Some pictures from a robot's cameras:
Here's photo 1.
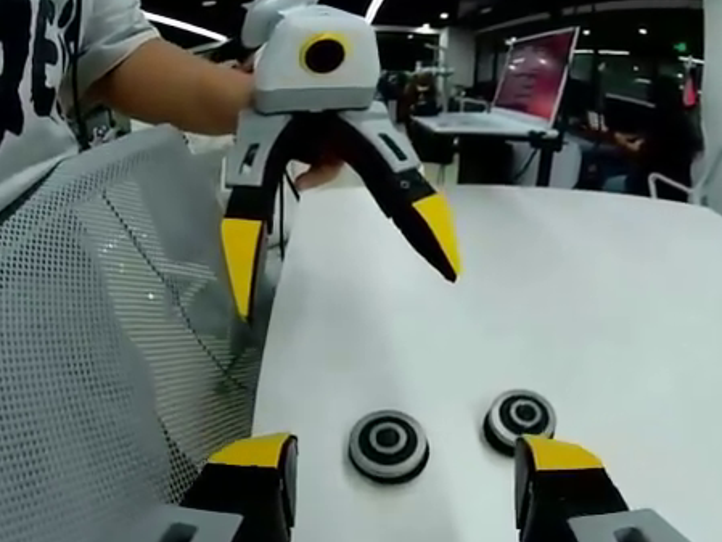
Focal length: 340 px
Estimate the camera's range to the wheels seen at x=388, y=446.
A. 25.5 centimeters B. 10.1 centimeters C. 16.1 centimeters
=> C
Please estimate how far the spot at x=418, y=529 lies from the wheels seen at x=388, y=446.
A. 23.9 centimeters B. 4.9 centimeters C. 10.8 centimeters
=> B
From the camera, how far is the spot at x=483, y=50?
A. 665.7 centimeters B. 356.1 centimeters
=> B
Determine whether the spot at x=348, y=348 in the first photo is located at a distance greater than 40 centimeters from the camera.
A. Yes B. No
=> B
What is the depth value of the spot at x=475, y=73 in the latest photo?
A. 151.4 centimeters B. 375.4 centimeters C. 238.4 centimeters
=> B
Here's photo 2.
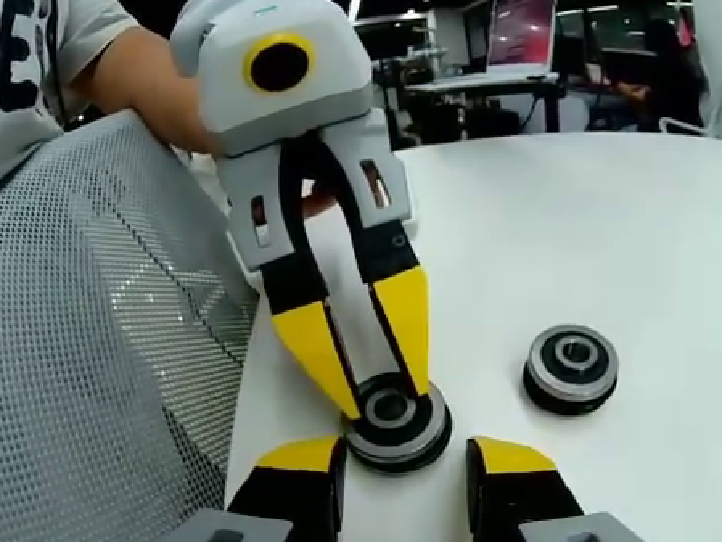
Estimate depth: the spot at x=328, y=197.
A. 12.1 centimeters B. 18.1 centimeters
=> B
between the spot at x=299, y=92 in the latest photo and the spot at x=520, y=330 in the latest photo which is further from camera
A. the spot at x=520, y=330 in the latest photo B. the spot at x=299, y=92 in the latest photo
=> A
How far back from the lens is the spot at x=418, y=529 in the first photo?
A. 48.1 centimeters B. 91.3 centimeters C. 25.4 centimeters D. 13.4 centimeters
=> D
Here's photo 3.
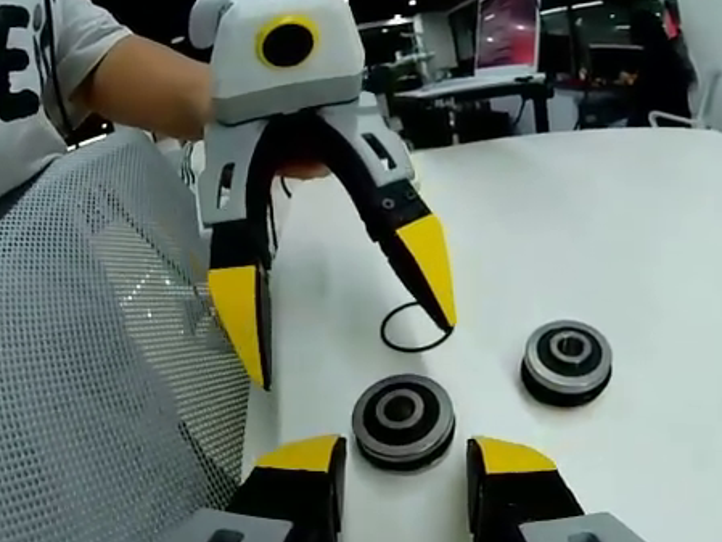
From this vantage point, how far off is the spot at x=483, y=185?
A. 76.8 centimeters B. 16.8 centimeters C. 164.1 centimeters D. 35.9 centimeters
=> D
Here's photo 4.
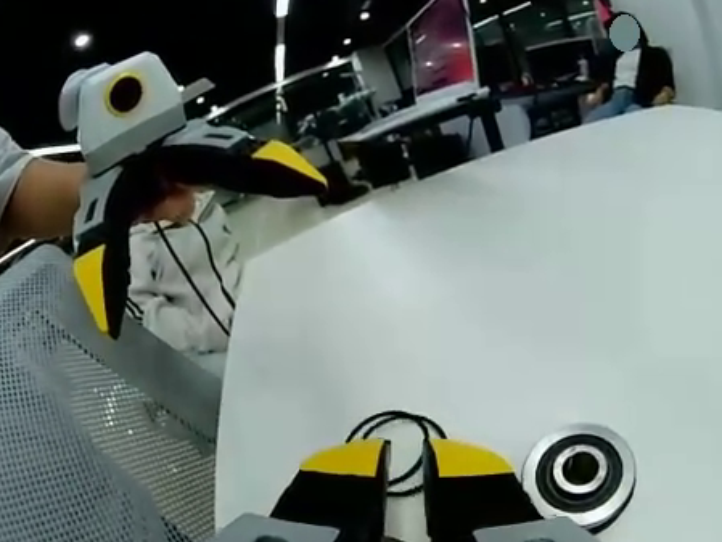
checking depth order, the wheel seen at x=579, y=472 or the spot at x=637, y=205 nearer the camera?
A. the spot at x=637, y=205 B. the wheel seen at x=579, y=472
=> B
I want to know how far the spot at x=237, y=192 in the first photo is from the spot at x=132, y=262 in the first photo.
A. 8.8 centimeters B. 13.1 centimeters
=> A
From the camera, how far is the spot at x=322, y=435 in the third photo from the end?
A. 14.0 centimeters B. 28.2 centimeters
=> A
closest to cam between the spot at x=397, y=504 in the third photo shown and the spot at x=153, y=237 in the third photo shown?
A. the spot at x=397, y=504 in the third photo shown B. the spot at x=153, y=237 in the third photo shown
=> A
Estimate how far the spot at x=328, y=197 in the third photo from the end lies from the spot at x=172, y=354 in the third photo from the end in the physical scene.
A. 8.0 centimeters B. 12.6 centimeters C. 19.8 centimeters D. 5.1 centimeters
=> B
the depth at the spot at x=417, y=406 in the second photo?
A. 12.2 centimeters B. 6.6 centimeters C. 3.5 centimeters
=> A
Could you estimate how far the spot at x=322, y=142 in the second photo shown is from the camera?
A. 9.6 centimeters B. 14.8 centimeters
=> B
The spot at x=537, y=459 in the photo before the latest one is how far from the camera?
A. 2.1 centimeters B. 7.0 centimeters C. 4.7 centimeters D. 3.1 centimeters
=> B
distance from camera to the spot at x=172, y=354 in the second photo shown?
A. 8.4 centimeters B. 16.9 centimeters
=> B
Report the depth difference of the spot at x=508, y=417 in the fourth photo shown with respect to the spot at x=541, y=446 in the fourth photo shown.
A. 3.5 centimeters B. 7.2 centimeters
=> A
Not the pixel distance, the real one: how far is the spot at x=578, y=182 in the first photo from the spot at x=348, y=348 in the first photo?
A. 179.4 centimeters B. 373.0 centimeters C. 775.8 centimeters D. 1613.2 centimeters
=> A
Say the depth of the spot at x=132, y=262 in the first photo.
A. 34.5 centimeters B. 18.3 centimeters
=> B
